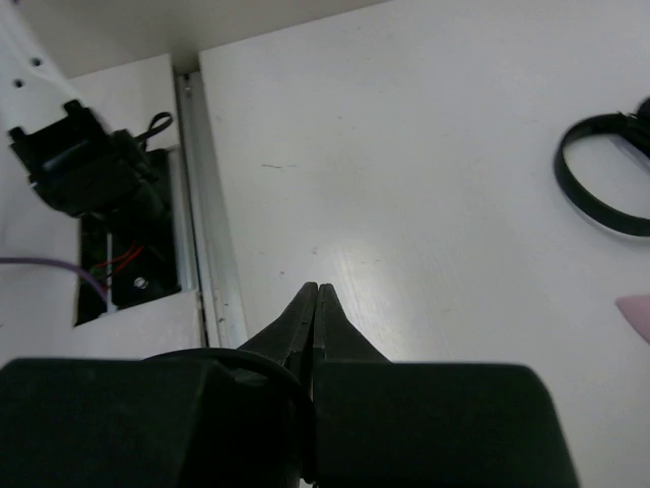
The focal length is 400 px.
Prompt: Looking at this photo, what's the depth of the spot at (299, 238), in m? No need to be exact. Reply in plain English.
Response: The depth is 0.42 metres.

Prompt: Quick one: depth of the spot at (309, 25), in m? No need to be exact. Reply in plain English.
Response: I'd say 0.60 metres.

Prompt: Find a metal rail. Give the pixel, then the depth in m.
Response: (208, 264), 0.43 metres

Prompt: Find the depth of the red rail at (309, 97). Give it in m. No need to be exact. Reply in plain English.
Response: I don't see the red rail anywhere in the frame.

